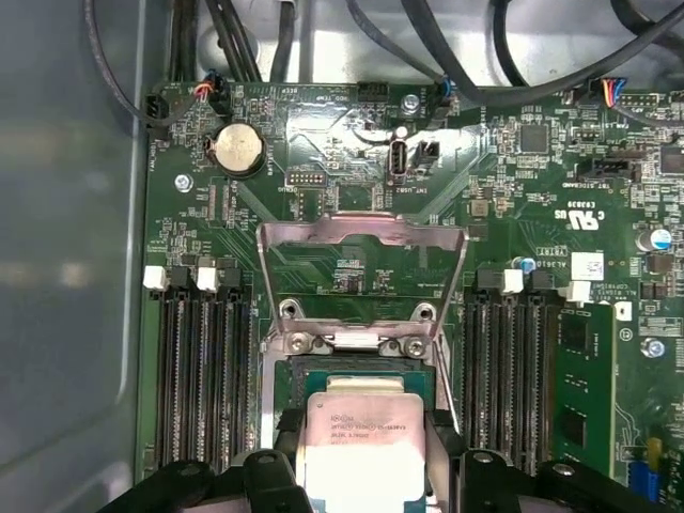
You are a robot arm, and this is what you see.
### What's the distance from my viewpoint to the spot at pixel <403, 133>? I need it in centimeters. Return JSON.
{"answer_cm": 16.5}

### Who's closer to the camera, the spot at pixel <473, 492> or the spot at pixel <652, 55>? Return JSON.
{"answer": "spot at pixel <473, 492>"}

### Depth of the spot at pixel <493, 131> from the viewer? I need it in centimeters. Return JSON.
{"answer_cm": 17.6}

